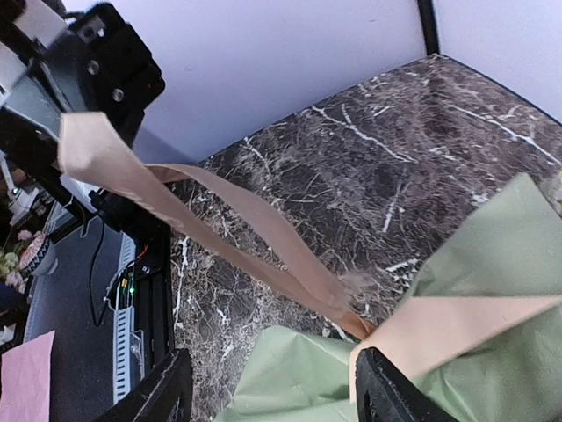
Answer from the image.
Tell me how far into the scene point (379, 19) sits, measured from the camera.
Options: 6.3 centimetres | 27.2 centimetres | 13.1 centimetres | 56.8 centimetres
56.8 centimetres
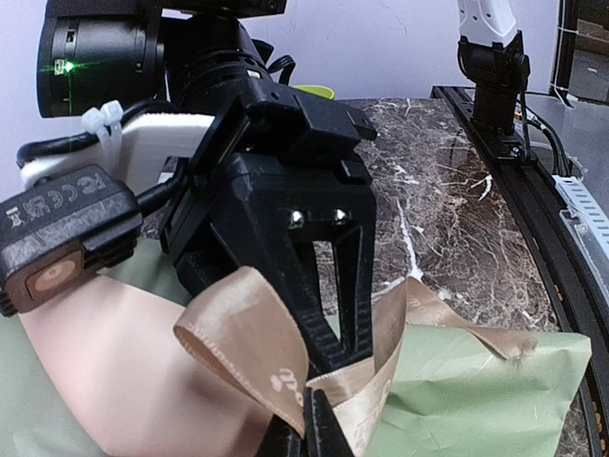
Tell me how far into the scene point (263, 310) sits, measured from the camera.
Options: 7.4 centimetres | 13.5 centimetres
7.4 centimetres
